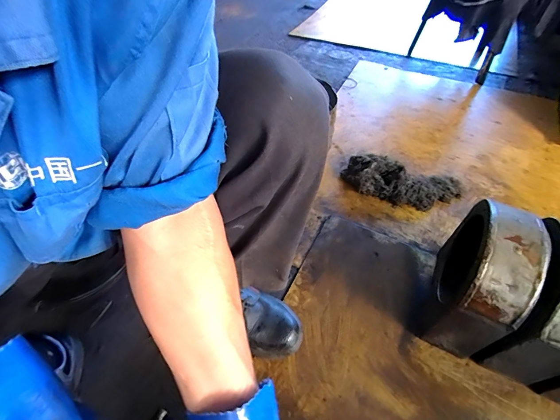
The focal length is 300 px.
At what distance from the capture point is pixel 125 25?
17.1 centimetres

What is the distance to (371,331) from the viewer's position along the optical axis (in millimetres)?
597

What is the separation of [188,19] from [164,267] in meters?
0.19

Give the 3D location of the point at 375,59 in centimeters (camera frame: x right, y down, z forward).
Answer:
(43.1, -68.0, 137.4)

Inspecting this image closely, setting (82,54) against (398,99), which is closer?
(82,54)

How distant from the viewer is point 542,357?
1.532ft

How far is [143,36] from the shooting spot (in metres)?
0.18

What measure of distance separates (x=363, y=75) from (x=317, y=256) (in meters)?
0.94

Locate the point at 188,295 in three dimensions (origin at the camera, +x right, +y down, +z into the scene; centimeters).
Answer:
(-8.0, 7.5, 26.6)

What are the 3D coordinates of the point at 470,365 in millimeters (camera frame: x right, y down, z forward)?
(352, 287, 563)

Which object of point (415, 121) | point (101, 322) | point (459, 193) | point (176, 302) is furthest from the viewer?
point (415, 121)

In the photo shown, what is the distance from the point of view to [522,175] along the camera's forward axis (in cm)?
88.5

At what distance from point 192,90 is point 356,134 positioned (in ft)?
2.81

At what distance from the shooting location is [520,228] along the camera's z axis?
0.47 metres

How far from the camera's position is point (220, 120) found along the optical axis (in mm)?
247

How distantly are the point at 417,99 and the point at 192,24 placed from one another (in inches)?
46.80

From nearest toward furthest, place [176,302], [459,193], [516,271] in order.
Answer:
[176,302] → [516,271] → [459,193]

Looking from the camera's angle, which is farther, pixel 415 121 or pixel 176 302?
pixel 415 121

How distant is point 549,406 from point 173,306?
0.67 m

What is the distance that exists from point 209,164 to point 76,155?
0.09 metres

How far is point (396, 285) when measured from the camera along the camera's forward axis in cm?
66.7

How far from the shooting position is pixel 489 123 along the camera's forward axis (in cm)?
104.3
